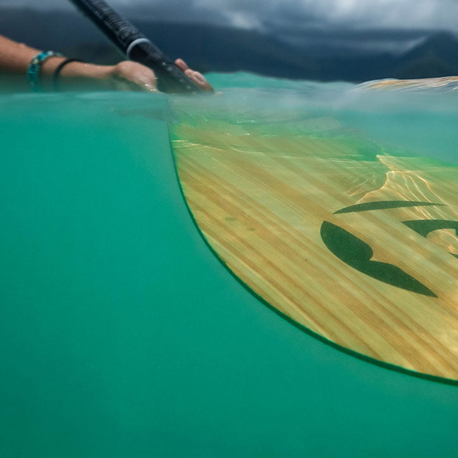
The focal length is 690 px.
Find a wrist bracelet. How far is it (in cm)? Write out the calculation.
Pixel: (37, 68)
Endpoints: (30, 84), (49, 50)
Size in the image = sqrt((49 - 30)^2 + (84 - 50)^2) = 39 px
True size: about 6.3 cm
Distance from the camera = focal length * true size / size in the image = 690 * 6.3 / 39 = 111.5 cm
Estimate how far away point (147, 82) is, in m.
1.07
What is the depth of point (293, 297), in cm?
57.4
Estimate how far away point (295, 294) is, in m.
0.58
